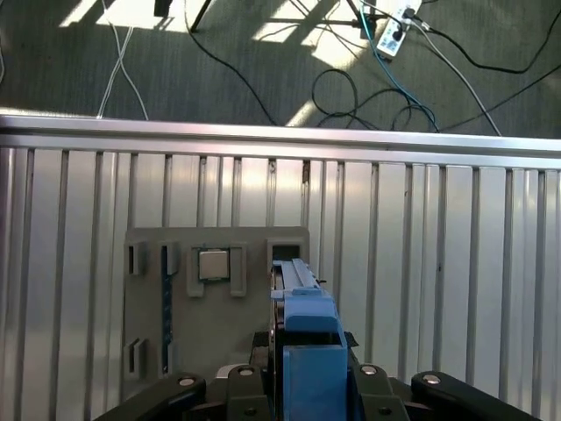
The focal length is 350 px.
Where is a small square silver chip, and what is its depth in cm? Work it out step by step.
Position in the image: (212, 263)
Edge pixels: (213, 249), (214, 280)
Span in the image = sqrt((214 - 213)^2 + (280 - 249)^2) = 31 px
Real span ≈ 3.4 cm
Distance = focal length * real span / span in the image = 350 * 3.4 / 31 = 38.4 cm
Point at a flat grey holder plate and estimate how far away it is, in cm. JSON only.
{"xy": [148, 307], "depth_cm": 38.9}
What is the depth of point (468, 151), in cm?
40.8
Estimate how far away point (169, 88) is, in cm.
124.5
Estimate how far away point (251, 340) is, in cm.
39.0
